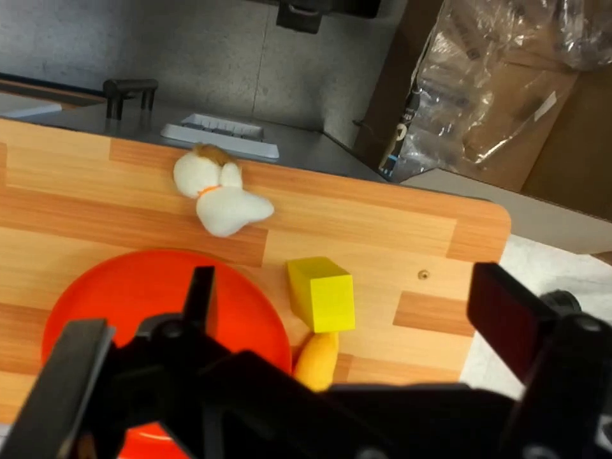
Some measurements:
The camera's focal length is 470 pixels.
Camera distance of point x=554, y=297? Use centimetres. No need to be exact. 91 cm
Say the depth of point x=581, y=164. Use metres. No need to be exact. 0.80 m
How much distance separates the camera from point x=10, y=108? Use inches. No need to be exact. 16 in
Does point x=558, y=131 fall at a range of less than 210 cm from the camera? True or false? true
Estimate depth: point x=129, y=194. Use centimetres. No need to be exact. 32 cm
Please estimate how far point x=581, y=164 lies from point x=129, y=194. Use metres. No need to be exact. 0.74 m
